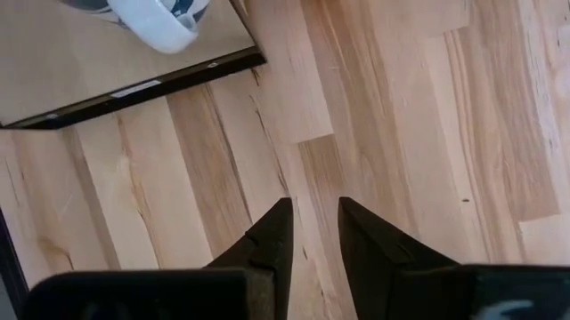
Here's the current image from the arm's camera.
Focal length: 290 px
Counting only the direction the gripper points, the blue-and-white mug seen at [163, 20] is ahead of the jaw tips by 3.2 cm.
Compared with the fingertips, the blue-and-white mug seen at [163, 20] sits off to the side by 6.2 cm to the left.
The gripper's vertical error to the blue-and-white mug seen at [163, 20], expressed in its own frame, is 6.8 cm up.
